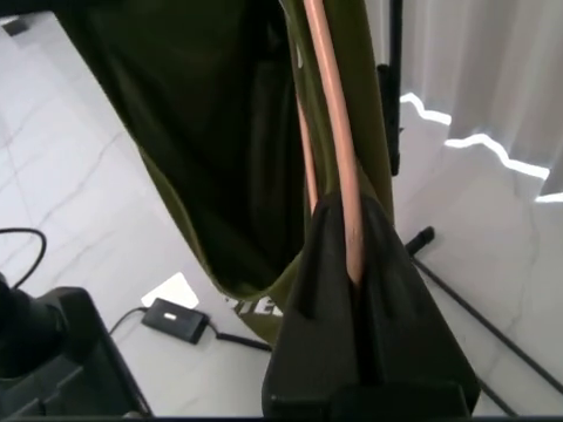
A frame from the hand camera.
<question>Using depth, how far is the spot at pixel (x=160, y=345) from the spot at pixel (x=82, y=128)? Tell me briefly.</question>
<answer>Around 4.6 ft, point to point.</answer>
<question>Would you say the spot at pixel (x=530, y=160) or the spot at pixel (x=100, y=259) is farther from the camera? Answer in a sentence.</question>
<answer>The spot at pixel (x=100, y=259) is the more distant one.</answer>
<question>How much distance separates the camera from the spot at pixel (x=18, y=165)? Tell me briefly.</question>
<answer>6.6 ft, roughly.</answer>
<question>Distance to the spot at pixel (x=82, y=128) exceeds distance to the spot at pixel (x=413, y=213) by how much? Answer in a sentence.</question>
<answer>It's 2.6 ft farther away.</answer>
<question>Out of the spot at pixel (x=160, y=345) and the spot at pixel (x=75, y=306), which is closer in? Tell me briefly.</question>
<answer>The spot at pixel (x=75, y=306).</answer>
